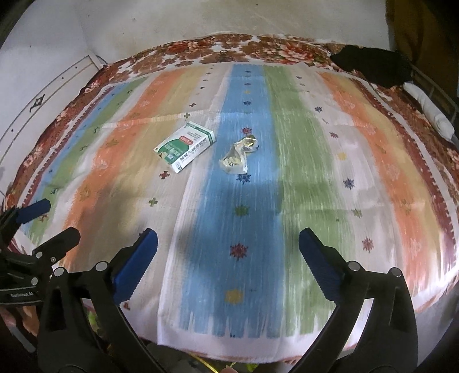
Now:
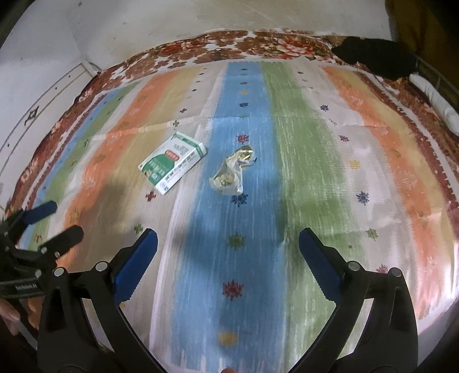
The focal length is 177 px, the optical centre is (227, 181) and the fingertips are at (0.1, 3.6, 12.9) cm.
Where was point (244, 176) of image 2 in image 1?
[248, 160]
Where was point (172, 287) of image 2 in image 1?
[184, 250]
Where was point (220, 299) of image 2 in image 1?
[228, 260]
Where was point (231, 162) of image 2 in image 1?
[238, 147]
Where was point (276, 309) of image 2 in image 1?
[277, 268]
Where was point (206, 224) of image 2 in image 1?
[215, 196]
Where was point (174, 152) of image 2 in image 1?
[188, 138]
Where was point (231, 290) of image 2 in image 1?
[238, 251]
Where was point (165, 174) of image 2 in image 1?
[180, 155]
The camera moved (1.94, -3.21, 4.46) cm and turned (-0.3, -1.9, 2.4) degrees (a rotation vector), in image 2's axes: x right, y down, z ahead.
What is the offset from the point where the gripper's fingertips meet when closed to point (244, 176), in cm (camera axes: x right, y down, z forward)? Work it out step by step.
In image 1: (248, 160)
Lens distortion: small
With the camera's turn undone = (248, 160) rotated by (0.3, 1.9, -2.4) degrees = (253, 158)
Shift in y = 158 - 176 = -18 px
Pixels from centre = 158 - 181 = -23 px
Depth = (focal length * move down - pixels from centre * move ahead) / shift = (177 * (-3.21) - (-23) * 4.46) / (-18) = (-568.17 - (-102.58)) / (-18) = -465.59 / (-18) = 25.9 cm
Right of the camera = (x - centre x) * depth / focal length = (244 - 227) * 25.9 / 177 = 2.5 cm
Down from the camera = (y - centre y) * depth / focal length = (176 - 181) * 25.9 / 177 = -0.7 cm
Offset = (right, down, depth) - fingertips = (2.5, -0.7, 25.9) - (0.1, 3.6, 12.9) = (2.4, -4.3, 13.0) cm
Between the fingers? no
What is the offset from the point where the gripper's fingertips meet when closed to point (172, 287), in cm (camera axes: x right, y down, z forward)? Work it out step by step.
In image 1: (184, 250)
Lens distortion: too large to triangulate
Estimated depth ~ 17.3 cm
Right of the camera ~ -6.5 cm
Down from the camera ~ 12.4 cm
Offset = (right, down, depth) - fingertips = (-6.5, 12.4, 17.3) - (0.1, 3.6, 12.9) = (-6.6, 8.8, 4.4) cm
Between the fingers? no
